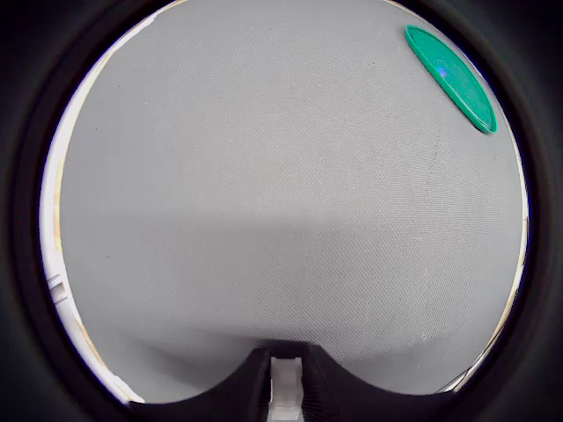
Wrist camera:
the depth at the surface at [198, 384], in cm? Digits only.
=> 8.2
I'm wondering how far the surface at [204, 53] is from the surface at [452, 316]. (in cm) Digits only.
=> 16.5
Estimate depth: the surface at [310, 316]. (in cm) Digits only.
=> 7.8
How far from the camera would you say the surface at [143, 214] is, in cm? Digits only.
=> 7.8
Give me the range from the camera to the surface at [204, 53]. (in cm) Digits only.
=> 7.3
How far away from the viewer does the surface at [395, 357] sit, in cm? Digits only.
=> 7.8
